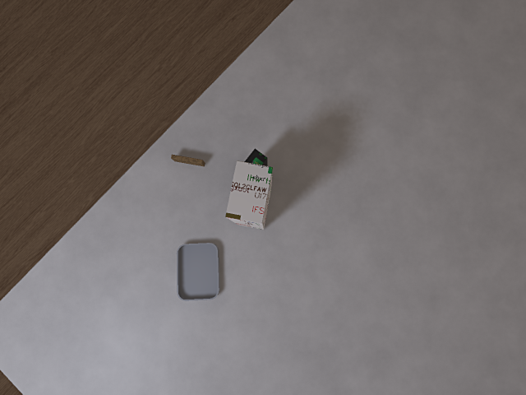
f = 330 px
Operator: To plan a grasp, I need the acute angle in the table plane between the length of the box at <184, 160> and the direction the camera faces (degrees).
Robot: 75
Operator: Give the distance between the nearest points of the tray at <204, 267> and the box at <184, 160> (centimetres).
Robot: 14
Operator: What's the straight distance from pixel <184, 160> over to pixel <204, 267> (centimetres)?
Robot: 20
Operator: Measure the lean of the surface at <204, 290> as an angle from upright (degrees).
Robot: 90
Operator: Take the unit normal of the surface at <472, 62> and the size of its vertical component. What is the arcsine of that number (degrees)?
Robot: 90
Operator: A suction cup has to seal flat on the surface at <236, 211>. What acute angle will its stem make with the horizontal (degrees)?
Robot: 90
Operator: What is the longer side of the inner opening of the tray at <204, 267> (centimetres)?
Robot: 9
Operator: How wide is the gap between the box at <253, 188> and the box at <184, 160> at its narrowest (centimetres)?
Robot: 9
